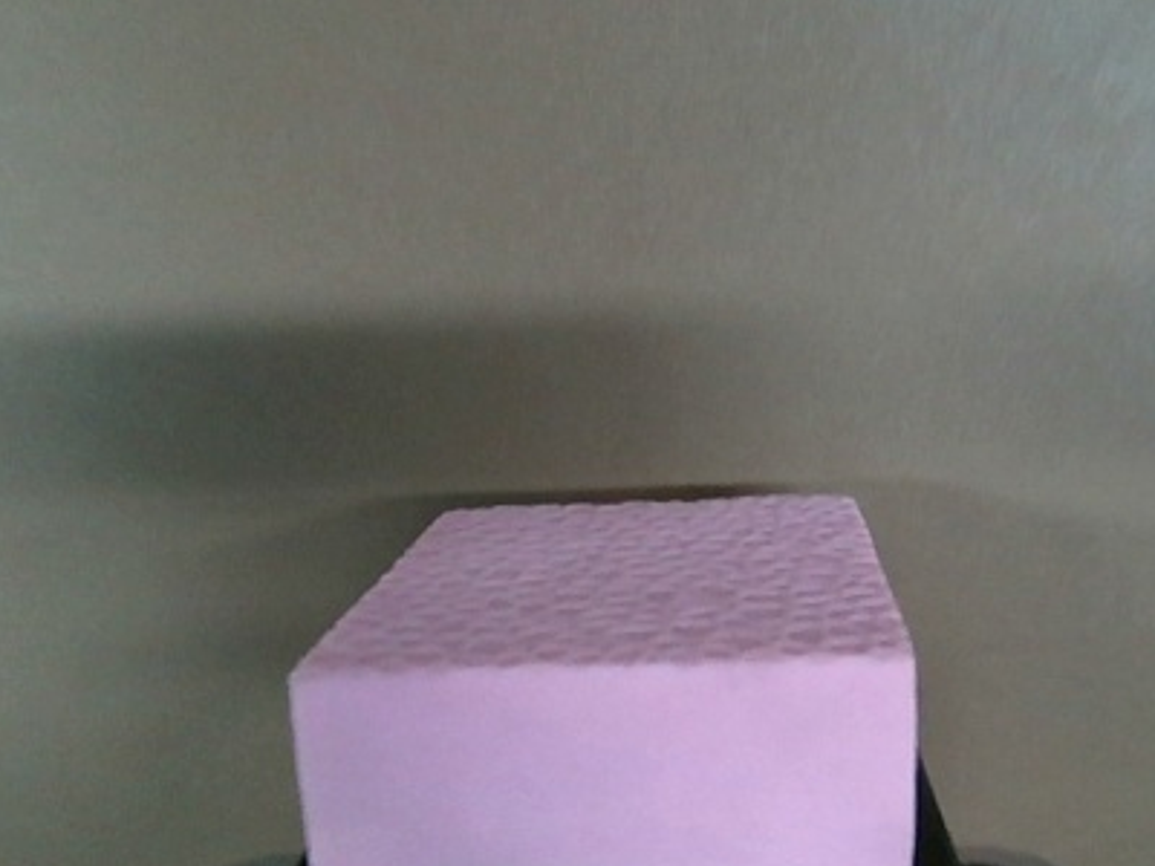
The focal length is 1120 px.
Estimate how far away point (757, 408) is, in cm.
18.5
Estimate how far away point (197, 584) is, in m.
0.195
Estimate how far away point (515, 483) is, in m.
0.188
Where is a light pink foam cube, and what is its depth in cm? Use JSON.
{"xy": [642, 705], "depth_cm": 10.4}
